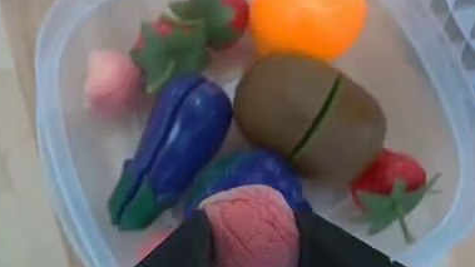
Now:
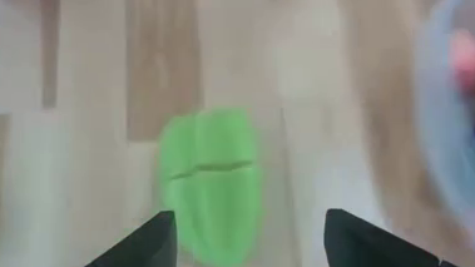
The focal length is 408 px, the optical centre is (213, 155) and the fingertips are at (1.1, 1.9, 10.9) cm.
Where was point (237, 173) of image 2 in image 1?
out of view
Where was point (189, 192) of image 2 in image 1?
out of view
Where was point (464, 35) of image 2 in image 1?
[105, 55]
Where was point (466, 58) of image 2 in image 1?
[106, 80]
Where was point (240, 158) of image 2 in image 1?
out of view
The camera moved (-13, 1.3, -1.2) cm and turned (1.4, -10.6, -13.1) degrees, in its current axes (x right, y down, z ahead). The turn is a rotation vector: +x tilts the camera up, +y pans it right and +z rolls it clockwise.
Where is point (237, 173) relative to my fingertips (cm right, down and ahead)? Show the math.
Match in image 1: out of view, so can't triangulate
Depth by eye ≈ 18.8 cm
Right of the camera = (x - centre x) · depth / focal length = (237 - 213) · 18.8 / 408 = 1.1 cm
Down from the camera = (y - centre y) · depth / focal length = (173 - 155) · 18.8 / 408 = 0.8 cm
From the fingertips = (right, down, depth) - fingertips = (1.1, 0.8, 18.8) - (1.1, 1.9, 10.9) = (0.0, -1.1, 7.9) cm
Between the fingers? no
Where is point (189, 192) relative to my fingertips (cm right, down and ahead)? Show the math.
Match in image 1: out of view, so can't triangulate
Depth by eye ≈ 18.8 cm
Right of the camera = (x - centre x) · depth / focal length = (189 - 213) · 18.8 / 408 = -1.1 cm
Down from the camera = (y - centre y) · depth / focal length = (192 - 155) · 18.8 / 408 = 1.7 cm
From the fingertips = (right, down, depth) - fingertips = (-1.1, 1.7, 18.8) - (1.1, 1.9, 10.9) = (-2.2, -0.2, 7.9) cm
Between the fingers? no
